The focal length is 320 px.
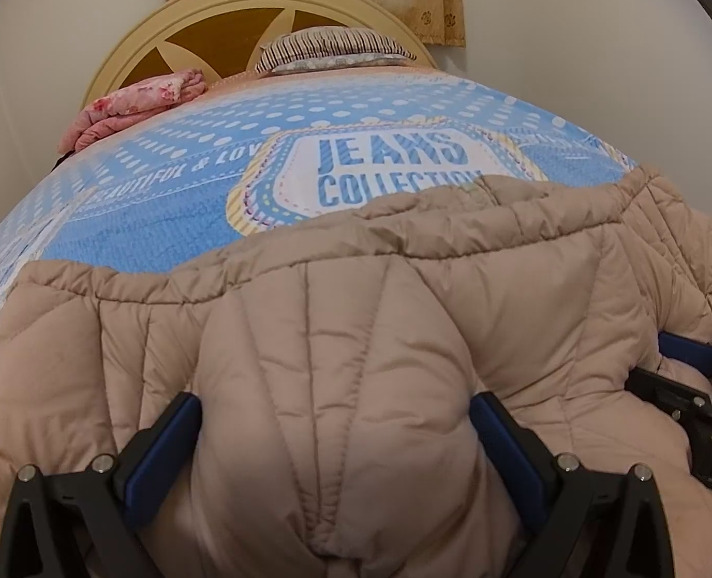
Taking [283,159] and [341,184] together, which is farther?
[283,159]

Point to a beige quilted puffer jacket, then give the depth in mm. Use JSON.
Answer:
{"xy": [342, 324], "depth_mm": 95}

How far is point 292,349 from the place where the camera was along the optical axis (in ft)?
0.29

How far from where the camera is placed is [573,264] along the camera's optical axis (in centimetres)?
10.8

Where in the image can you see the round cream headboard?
(197, 29)

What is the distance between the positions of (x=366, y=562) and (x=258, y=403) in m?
0.05

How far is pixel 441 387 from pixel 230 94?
1.01 metres

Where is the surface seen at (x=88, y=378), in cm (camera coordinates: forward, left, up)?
(9.3, 11.1, -3.6)

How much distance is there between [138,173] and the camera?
37.2 centimetres

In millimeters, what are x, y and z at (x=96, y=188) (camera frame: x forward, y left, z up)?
(365, 414, 171)

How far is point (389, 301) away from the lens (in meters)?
0.10

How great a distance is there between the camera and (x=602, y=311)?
10.8 centimetres

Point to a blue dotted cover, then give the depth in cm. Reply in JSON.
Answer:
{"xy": [175, 194], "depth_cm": 29.6}

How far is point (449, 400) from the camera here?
0.09 metres

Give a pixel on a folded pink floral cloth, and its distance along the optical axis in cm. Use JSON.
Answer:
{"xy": [135, 103], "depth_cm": 72.3}

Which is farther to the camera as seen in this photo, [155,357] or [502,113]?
[502,113]

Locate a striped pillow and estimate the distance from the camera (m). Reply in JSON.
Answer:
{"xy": [337, 47], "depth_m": 0.966}

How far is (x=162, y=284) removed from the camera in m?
0.12

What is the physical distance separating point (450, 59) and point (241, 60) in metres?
1.07

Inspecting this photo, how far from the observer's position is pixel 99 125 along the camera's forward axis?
2.328 feet

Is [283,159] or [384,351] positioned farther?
[283,159]
